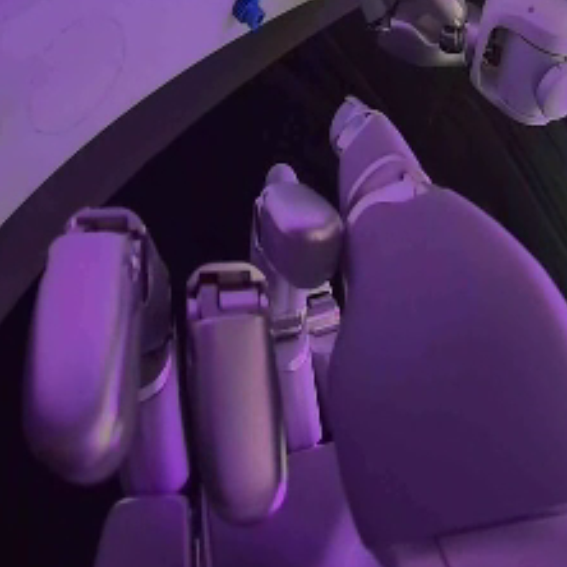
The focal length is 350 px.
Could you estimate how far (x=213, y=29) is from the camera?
248 mm

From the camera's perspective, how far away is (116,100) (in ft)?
0.700

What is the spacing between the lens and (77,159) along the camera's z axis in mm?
229

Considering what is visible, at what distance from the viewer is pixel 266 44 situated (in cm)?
37.0

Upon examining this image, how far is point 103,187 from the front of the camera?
11.38 inches

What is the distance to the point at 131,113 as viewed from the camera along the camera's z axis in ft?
0.823

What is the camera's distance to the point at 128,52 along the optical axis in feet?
0.615

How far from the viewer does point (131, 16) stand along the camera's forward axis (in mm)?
167

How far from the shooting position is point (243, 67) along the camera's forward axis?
36.9 cm
